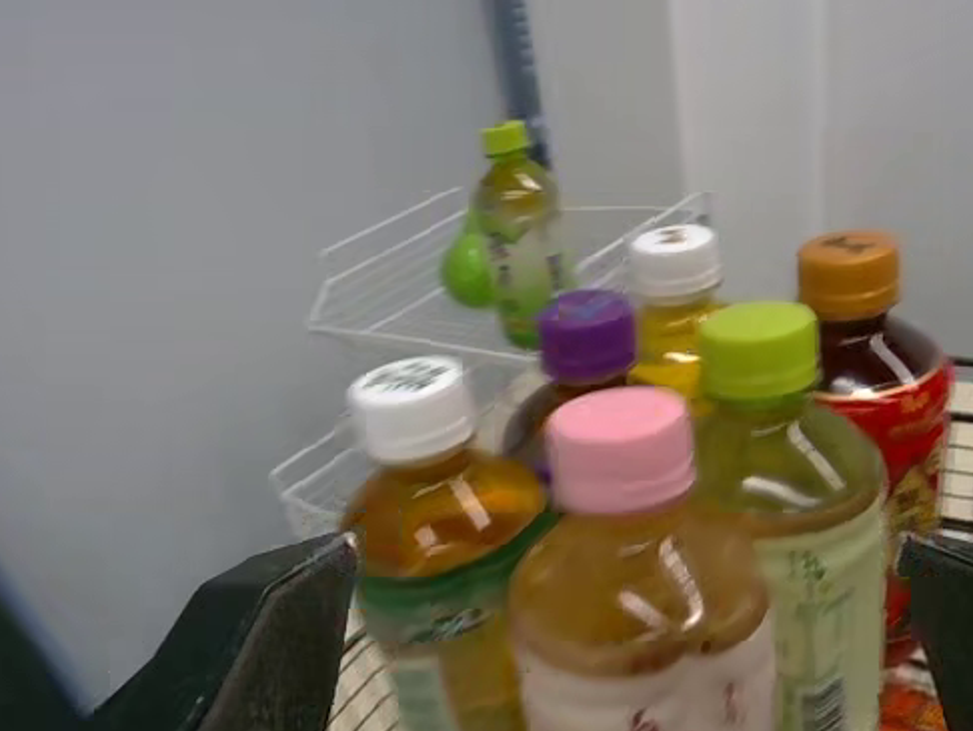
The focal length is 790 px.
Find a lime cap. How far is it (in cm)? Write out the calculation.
Pixel: (761, 355)
Opposite edges: (701, 351), (817, 351)
Size in pixels = 817 - 701 = 116 px
Actual size ~ 2.9 cm
Depth = focal length * actual size / size in pixels = 790 * 2.9 / 116 = 19.8 cm
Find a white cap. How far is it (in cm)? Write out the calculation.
Pixel: (413, 405)
Opposite edges: (360, 426), (468, 392)
Size in pixels = sqrt((468 - 360)**2 + (426 - 392)**2) = 113 px
Actual size ~ 2.9 cm
Depth = focal length * actual size / size in pixels = 790 * 2.9 / 113 = 20.3 cm
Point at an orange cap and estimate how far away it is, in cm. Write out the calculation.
Pixel: (849, 269)
Opposite edges: (800, 278), (898, 273)
Size in pixels = sqrt((898 - 800)**2 + (278 - 273)**2) = 98 px
Actual size ~ 2.8 cm
Depth = focal length * actual size / size in pixels = 790 * 2.8 / 98 = 22.6 cm
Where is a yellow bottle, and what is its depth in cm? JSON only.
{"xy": [449, 515], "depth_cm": 20.4}
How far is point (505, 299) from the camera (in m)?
0.565
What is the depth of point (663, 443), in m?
0.170
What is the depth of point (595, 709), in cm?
17.9
